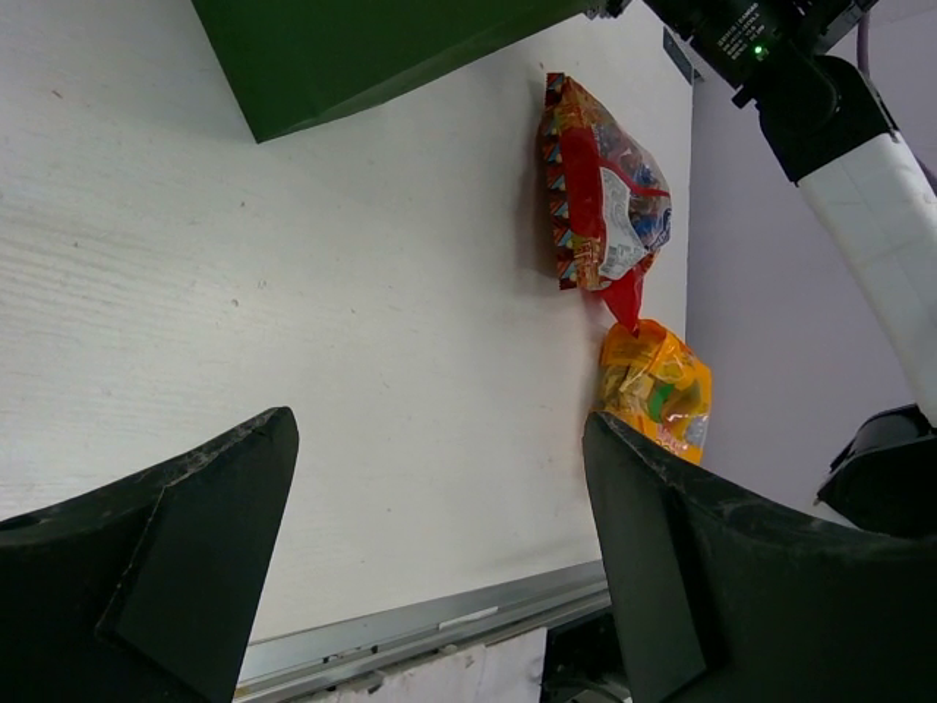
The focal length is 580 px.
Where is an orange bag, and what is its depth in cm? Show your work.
Location: (659, 388)
Edges: (601, 352), (708, 412)
Size in pixels = sqrt((708 - 601)**2 + (412 - 352)**2) = 123 px
Real size ~ 14.0 cm
Distance = focal length * real size / size in pixels = 580 * 14.0 / 123 = 66.0 cm
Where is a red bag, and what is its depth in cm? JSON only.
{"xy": [608, 191], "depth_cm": 50.0}
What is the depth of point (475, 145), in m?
0.475
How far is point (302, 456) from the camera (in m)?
0.351
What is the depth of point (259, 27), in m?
0.284
